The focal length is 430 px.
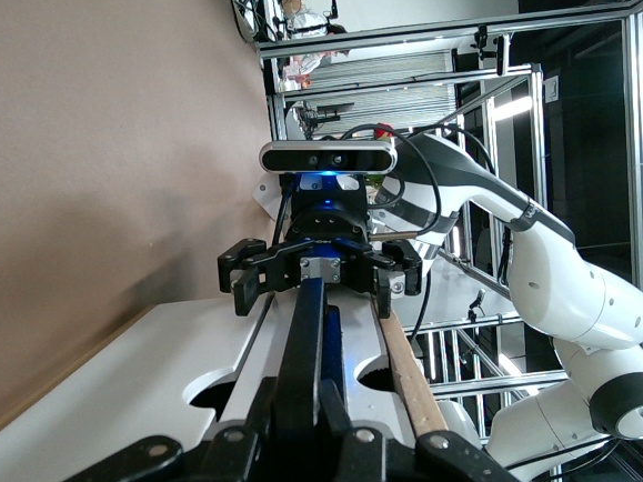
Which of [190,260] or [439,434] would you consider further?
[190,260]

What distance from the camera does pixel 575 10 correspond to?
1282 millimetres

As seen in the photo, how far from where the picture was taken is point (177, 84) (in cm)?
54.7

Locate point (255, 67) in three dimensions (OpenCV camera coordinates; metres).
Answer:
(-0.192, -0.509, 1.258)

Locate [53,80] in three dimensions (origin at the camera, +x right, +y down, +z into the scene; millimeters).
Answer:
(-183, -110, 294)

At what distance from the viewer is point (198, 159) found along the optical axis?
1.982ft

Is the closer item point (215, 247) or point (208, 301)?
point (208, 301)

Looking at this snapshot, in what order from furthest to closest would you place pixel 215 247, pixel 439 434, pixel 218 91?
pixel 218 91, pixel 215 247, pixel 439 434

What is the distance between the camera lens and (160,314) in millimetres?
353

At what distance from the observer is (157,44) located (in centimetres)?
49.2

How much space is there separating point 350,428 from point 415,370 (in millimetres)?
87

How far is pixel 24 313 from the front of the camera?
24.5 centimetres

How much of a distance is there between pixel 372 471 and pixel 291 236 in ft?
0.776

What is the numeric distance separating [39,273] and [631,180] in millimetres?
1678

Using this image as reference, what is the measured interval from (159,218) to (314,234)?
0.212m

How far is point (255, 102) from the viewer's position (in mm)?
1204

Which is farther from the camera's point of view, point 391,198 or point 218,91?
point 218,91

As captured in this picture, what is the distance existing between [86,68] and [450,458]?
36.7cm

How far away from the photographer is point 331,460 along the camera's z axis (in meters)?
0.107

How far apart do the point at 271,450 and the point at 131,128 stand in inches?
14.19

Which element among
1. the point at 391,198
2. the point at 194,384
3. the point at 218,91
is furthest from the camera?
the point at 218,91

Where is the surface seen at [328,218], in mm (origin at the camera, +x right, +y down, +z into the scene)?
(5, -17, 318)

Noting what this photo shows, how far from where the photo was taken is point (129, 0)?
1.407 ft
